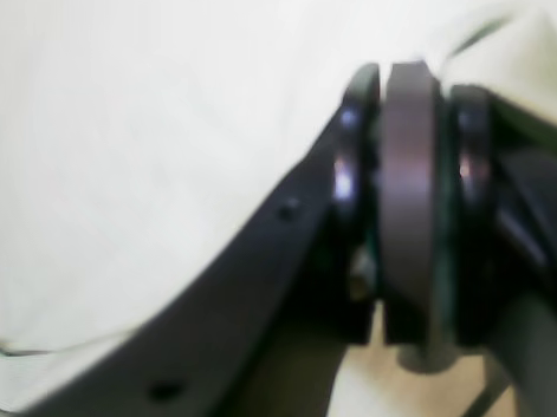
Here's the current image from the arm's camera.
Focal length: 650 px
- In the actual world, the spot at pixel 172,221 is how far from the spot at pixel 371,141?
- Around 18.6cm, point to point.
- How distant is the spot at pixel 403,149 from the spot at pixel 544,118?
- I'd say 9.3cm.
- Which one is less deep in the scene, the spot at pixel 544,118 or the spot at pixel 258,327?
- The spot at pixel 258,327 sits closer.
